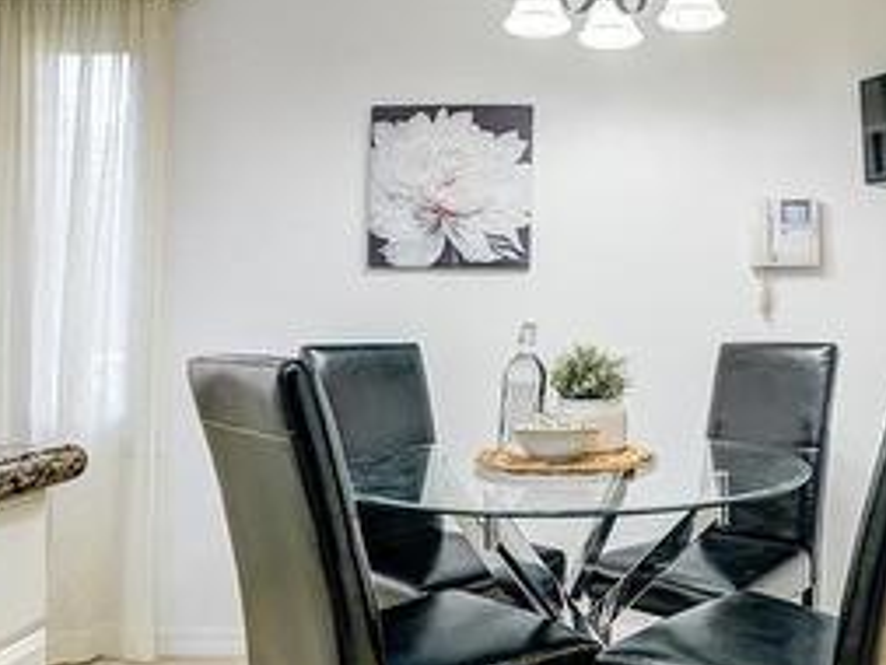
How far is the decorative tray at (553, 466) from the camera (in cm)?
192.8
